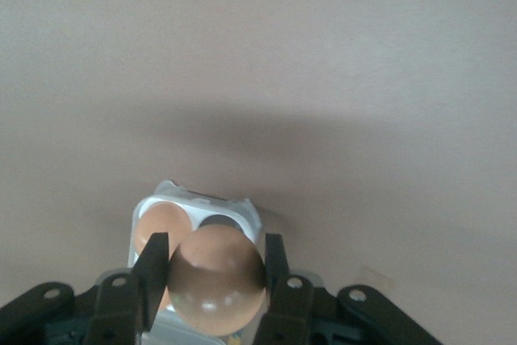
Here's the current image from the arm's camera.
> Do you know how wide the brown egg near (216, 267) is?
42mm
